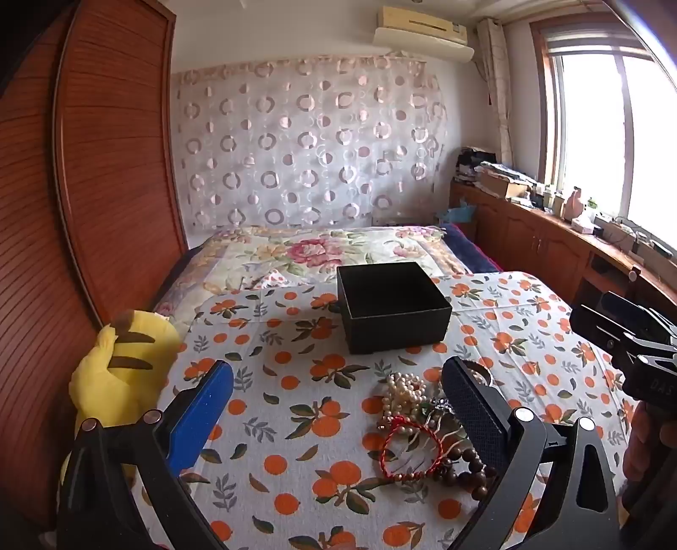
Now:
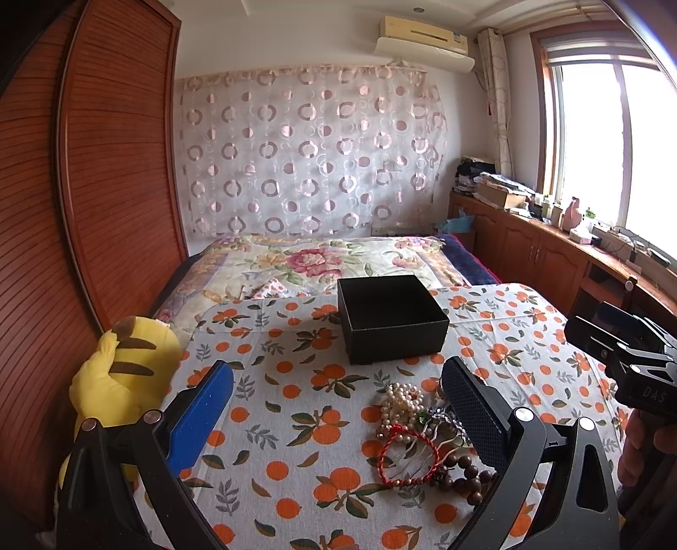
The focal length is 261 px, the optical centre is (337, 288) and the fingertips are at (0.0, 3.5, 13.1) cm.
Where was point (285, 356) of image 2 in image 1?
[283, 346]
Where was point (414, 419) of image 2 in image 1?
[416, 410]
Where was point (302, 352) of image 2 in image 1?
[301, 342]
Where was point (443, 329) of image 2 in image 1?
[446, 317]
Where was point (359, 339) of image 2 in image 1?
[358, 327]
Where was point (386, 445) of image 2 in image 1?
[388, 438]
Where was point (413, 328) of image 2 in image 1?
[414, 316]
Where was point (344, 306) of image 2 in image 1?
[343, 295]
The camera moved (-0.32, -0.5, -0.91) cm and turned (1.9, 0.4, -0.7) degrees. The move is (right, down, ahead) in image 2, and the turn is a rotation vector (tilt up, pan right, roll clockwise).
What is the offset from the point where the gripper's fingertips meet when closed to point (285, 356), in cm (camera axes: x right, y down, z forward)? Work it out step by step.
In image 1: (283, 346)
Lens distortion: small
With the camera's turn undone = (283, 346) rotated by (-1.9, -0.4, 0.7) degrees = (280, 355)
Disparity in x = 280 − 285 = -5 px, too small to triangulate
Depth ≈ 33.3 cm
Right of the camera ≈ -7.0 cm
Down from the camera ≈ 9.1 cm
From the fingertips = (right, down, depth) − fingertips = (-7.0, 9.1, 33.3) − (0.0, 3.5, 13.1) = (-7.0, 5.6, 20.2) cm
Between the fingers? no
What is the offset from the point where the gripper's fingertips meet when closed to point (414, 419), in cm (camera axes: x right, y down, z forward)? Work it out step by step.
In image 1: (416, 410)
Lens distortion: too large to triangulate
Depth ≈ 23.8 cm
Right of the camera ≈ 7.9 cm
Down from the camera ≈ 13.6 cm
From the fingertips = (right, down, depth) − fingertips = (7.9, 13.6, 23.8) − (0.0, 3.5, 13.1) = (7.9, 10.1, 10.7) cm
Between the fingers? no
